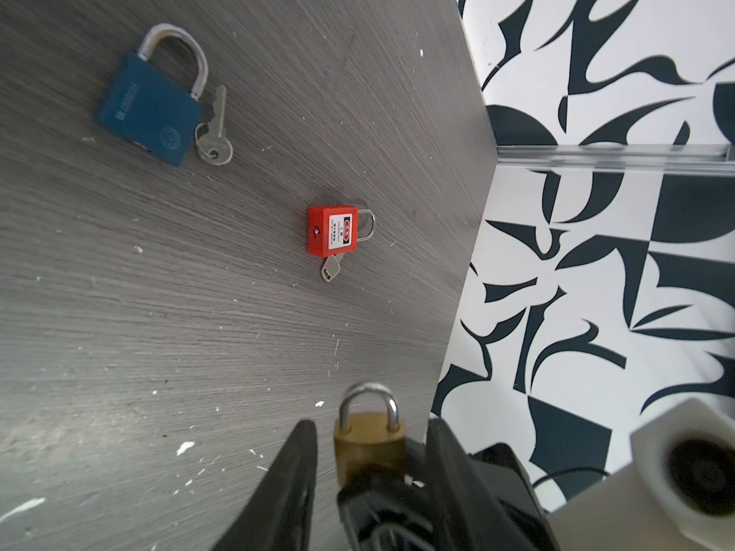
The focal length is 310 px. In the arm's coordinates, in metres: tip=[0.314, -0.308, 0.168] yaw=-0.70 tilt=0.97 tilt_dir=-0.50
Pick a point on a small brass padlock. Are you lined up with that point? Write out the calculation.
Small brass padlock: at (369, 441)
Going straight down, the gripper lands at: (365, 441)
Error right in the picture: about -0.004 m
Error up in the picture: about 0.005 m
Picture right, in the arm's axes = (cos(yaw), sin(yaw)) = (cos(-0.70), sin(-0.70)) = (0.765, -0.644)
Picture up, in the arm's axes = (-sin(yaw), cos(yaw)) = (0.644, 0.765)
Move = error right * picture right + error up * picture up = -0.004 * (0.765, -0.644) + 0.005 * (0.644, 0.765) = (0.000, 0.006) m
Goal = tip + move = (0.314, -0.308) + (0.000, 0.006) = (0.314, -0.302) m
Length of the move = sqrt(0.000^2 + 0.006^2) = 0.006 m
Lined up (within 0.02 m)? 0.006 < 0.02, so yes
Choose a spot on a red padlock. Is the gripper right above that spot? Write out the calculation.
Red padlock: at (331, 231)
Going straight down, the gripper lands at: (365, 441)
Error right in the picture: about 0.135 m, ignoring height (the point only appears left of the landing spot because of the viewpoint)
Error up in the picture: about 0.022 m
Picture right, in the arm's axes = (cos(yaw), sin(yaw)) = (cos(-0.70), sin(-0.70)) = (0.765, -0.644)
Picture up, in the arm's axes = (-sin(yaw), cos(yaw)) = (0.644, 0.765)
Move = error right * picture right + error up * picture up = 0.135 * (0.765, -0.644) + 0.022 * (0.644, 0.765) = (0.117, -0.070) m
Goal = tip + move = (0.314, -0.308) + (0.117, -0.070) = (0.431, -0.378) m
Length of the move = sqrt(0.117^2 + (-0.070)^2) = 0.136 m
Lined up (within 0.02 m)? 0.136 >= 0.02, so no
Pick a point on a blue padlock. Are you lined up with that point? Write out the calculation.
Blue padlock: at (149, 114)
Going straight down, the gripper lands at: (365, 441)
Error right in the picture: about 0.014 m, ignoring height (the point only appears left of the landing spot because of the viewpoint)
Error up in the picture: about 0.097 m
Picture right, in the arm's axes = (cos(yaw), sin(yaw)) = (cos(-0.70), sin(-0.70)) = (0.765, -0.644)
Picture up, in the arm's axes = (-sin(yaw), cos(yaw)) = (0.644, 0.765)
Move = error right * picture right + error up * picture up = 0.014 * (0.765, -0.644) + 0.097 * (0.644, 0.765) = (0.073, 0.065) m
Goal = tip + move = (0.314, -0.308) + (0.073, 0.065) = (0.387, -0.243) m
Length of the move = sqrt(0.073^2 + 0.065^2) = 0.098 m
Lined up (within 0.02 m)? 0.098 >= 0.02, so no
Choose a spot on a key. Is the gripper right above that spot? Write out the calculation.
Key: at (329, 267)
Going straight down, the gripper lands at: (365, 441)
Error right in the picture: about 0.152 m, ignoring height (the point only appears left of the landing spot because of the viewpoint)
Error up in the picture: about -0.016 m, ignoring height (the point only appears above the landing spot because of the viewpoint)
Picture right, in the arm's axes = (cos(yaw), sin(yaw)) = (cos(-0.70), sin(-0.70)) = (0.765, -0.644)
Picture up, in the arm's axes = (-sin(yaw), cos(yaw)) = (0.644, 0.765)
Move = error right * picture right + error up * picture up = 0.152 * (0.765, -0.644) + (-0.016) * (0.644, 0.765) = (0.106, -0.110) m
Goal = tip + move = (0.314, -0.308) + (0.106, -0.110) = (0.420, -0.418) m
Length of the move = sqrt(0.106^2 + (-0.110)^2) = 0.153 m
Lined up (within 0.02 m)? 0.153 >= 0.02, so no
